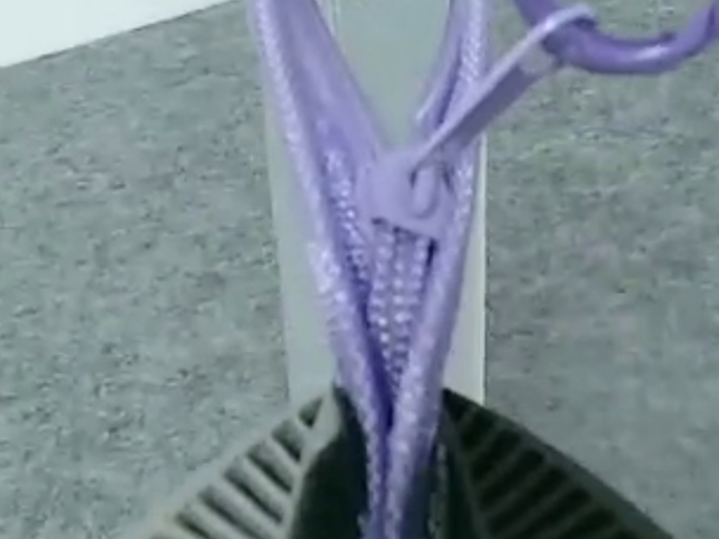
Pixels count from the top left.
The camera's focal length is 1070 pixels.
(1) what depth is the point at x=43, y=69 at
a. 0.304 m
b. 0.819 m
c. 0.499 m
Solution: c
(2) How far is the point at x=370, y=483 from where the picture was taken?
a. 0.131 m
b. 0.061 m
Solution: a
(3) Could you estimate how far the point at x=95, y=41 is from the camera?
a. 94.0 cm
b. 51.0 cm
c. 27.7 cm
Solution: b
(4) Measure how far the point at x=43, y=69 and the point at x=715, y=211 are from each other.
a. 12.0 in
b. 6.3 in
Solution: a
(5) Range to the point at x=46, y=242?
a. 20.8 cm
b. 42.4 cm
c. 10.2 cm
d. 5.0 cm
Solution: b
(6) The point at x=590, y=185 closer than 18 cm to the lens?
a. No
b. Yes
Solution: a
